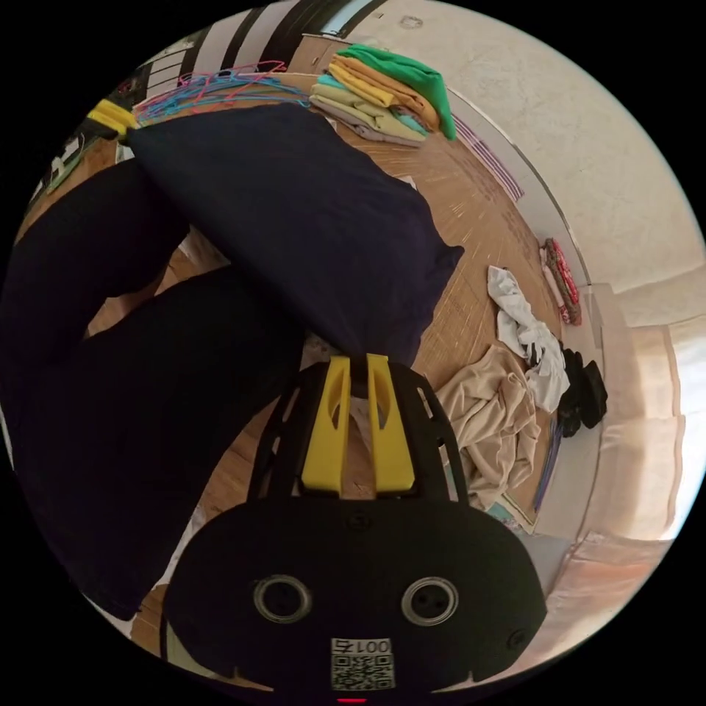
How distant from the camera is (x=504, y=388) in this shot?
10.64 inches

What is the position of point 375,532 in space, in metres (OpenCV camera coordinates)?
(0.005, 0.043, 0.041)

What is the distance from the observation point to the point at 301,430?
73 millimetres

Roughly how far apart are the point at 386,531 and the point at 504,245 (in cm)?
94.2

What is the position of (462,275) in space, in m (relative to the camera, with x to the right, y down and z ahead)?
(0.218, -0.174, 0.368)

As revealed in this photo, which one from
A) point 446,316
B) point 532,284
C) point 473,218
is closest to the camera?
point 446,316

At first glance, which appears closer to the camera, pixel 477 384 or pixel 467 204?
pixel 477 384

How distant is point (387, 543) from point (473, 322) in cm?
40.4

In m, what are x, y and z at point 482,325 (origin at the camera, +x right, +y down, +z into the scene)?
(0.263, -0.073, 0.376)

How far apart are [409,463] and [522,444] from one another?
0.41 metres

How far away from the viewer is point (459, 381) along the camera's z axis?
262 millimetres

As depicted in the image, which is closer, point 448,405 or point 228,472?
point 448,405

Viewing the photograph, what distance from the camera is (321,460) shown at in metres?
0.06

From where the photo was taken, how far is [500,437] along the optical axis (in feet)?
0.95

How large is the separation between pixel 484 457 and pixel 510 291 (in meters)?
0.39

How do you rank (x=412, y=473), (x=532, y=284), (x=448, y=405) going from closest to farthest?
(x=412, y=473) → (x=448, y=405) → (x=532, y=284)

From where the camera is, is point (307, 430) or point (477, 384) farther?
point (477, 384)

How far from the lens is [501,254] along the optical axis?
0.55 meters

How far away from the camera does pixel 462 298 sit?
0.35m

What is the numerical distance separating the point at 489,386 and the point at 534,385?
368mm

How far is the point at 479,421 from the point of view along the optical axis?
0.26 meters

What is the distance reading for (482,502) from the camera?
322mm

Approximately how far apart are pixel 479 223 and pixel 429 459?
75.4cm
